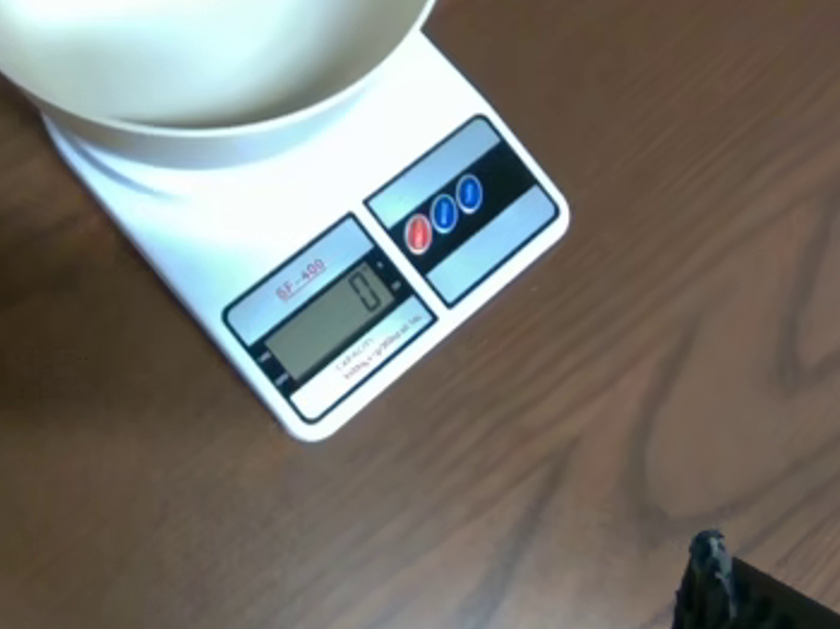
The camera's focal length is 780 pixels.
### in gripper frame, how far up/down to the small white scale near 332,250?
3.9 cm down

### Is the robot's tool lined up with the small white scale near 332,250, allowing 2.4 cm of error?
No

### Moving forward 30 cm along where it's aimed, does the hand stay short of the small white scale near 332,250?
No

